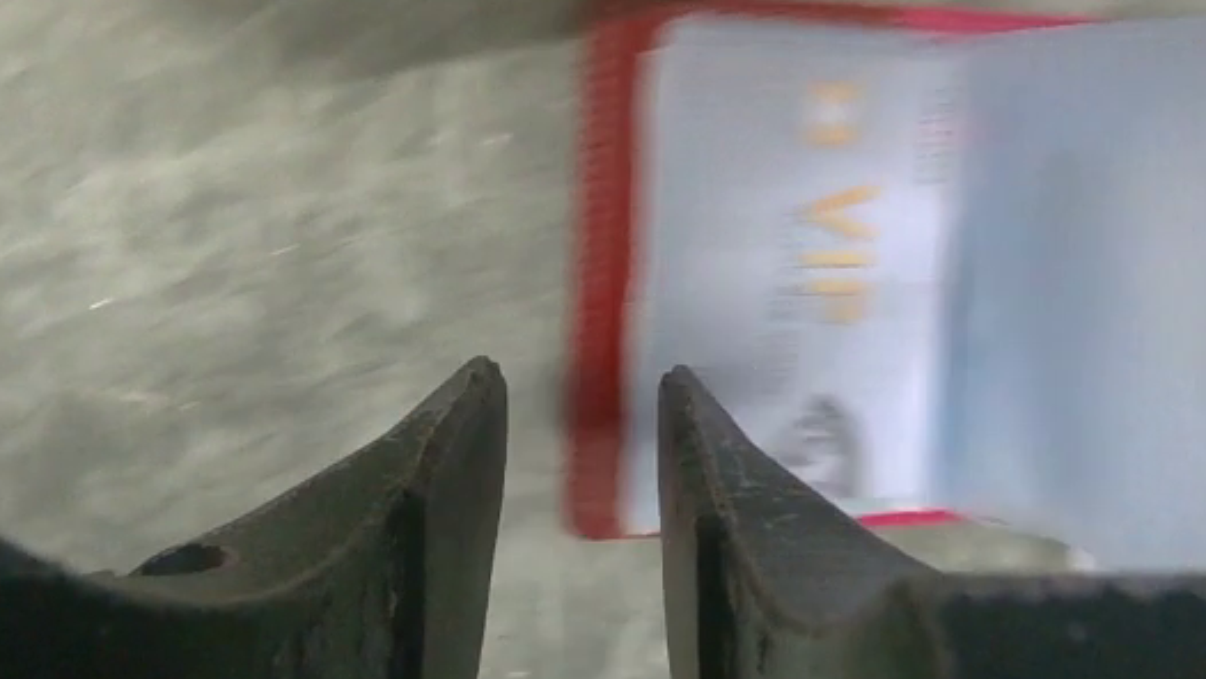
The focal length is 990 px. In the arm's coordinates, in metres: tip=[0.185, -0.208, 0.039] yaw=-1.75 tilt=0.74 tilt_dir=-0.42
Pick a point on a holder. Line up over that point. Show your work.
Holder: at (581, 400)
Going straight down, the gripper lands at: (544, 324)
Offset right in the picture ≈ 0.008 m
Offset up in the picture ≈ -0.015 m
Picture right, in the arm's axes = (cos(yaw), sin(yaw)) = (cos(-1.75), sin(-1.75)) = (-0.178, -0.984)
Picture up, in the arm's axes = (-sin(yaw), cos(yaw)) = (0.984, -0.178)
Move = offset right * picture right + offset up * picture up = 0.008 * (-0.178, -0.984) + (-0.015) * (0.984, -0.178) = (-0.016, -0.005) m
New position = tip + move = (0.185, -0.208) + (-0.016, -0.005) = (0.169, -0.213) m
Length of the move = sqrt((-0.016)^2 + (-0.005)^2) = 0.017 m
Lined up already (within 0.02 m)? 0.017 < 0.02, so yes
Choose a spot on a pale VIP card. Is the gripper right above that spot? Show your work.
Pale VIP card: at (801, 260)
Going straight down, the gripper lands at: (544, 324)
Offset right in the picture ≈ 0.048 m
Offset up in the picture ≈ 0.013 m
Picture right, in the arm's axes = (cos(yaw), sin(yaw)) = (cos(-1.75), sin(-1.75)) = (-0.178, -0.984)
Picture up, in the arm's axes = (-sin(yaw), cos(yaw)) = (0.984, -0.178)
Move = offset right * picture right + offset up * picture up = 0.048 * (-0.178, -0.984) + 0.013 * (0.984, -0.178) = (0.004, -0.050) m
New position = tip + move = (0.185, -0.208) + (0.004, -0.050) = (0.189, -0.258) m
Length of the move = sqrt(0.004^2 + (-0.050)^2) = 0.050 m
Lined up (within 0.02 m)? 0.050 >= 0.02, so no
